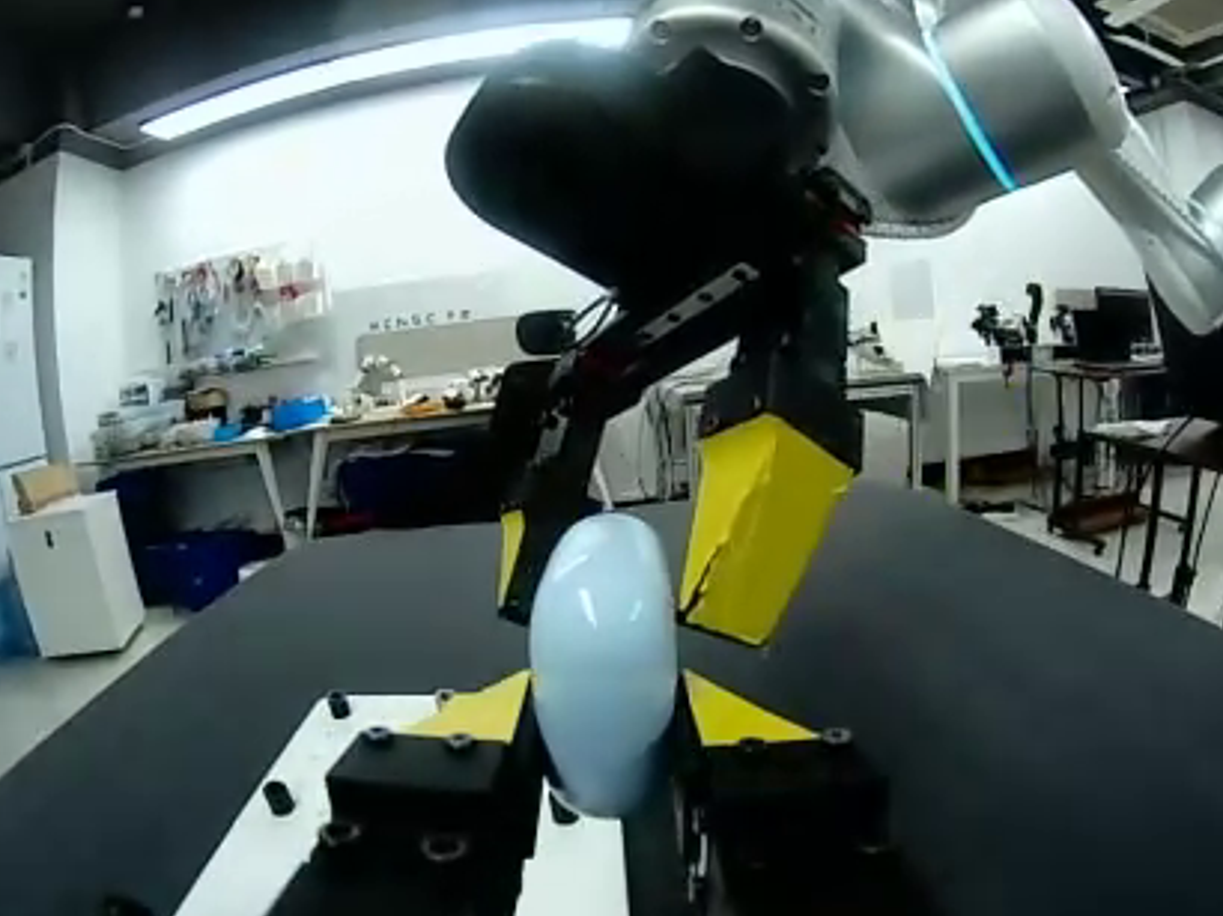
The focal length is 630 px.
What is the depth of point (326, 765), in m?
0.24
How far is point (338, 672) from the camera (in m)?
0.34
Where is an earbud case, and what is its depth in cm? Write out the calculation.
Location: (604, 645)
Endpoints: (532, 666), (678, 666)
Apparent size = 678 − 532 = 146 px
Actual size ≈ 2.4 cm
Depth = focal length × actual size ÷ apparent size = 630 × 2.4 ÷ 146 = 10.4 cm
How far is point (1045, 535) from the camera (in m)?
2.36
